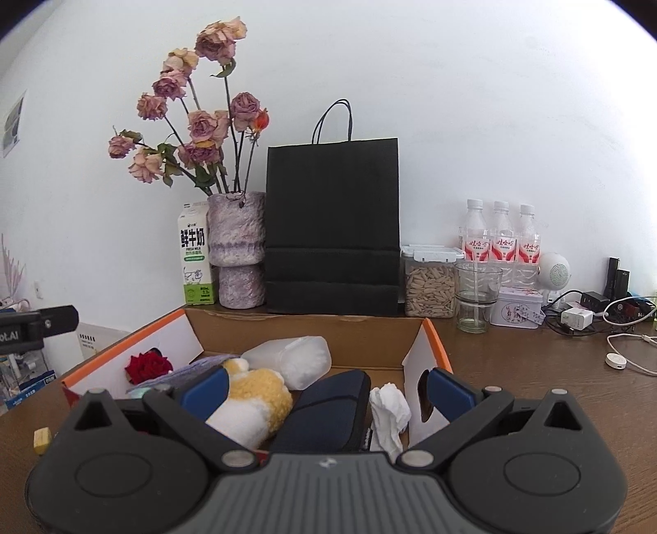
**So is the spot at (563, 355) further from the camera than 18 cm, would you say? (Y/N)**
Y

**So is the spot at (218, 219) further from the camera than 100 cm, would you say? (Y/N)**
N

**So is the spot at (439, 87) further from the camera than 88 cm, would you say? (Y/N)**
N

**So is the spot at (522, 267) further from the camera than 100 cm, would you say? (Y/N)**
N

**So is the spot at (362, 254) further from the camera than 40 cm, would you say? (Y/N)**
Y

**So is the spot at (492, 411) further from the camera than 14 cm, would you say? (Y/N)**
N

